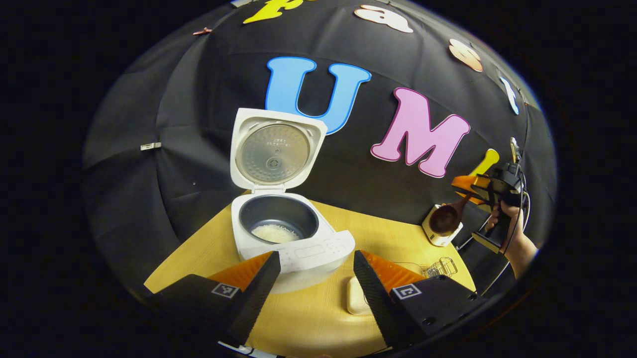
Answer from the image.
| depth of the spot at (231,78) (inches) | 15.6 |
| depth of the white rice cooker @ (293,248) (inches) | 10.2 |
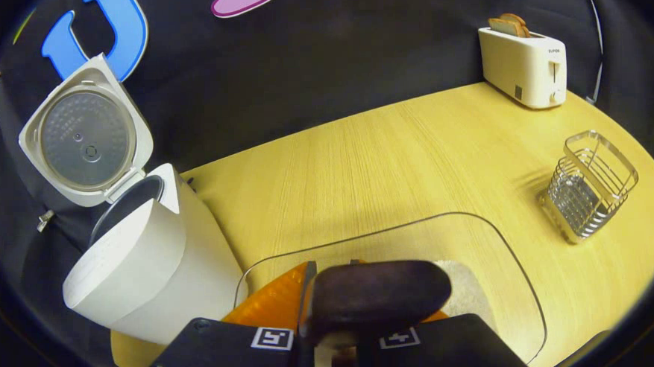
| depth of the spot at (251,170) (inches) | 19.5 |
| depth of the spot at (515,150) (inches) | 12.0 |
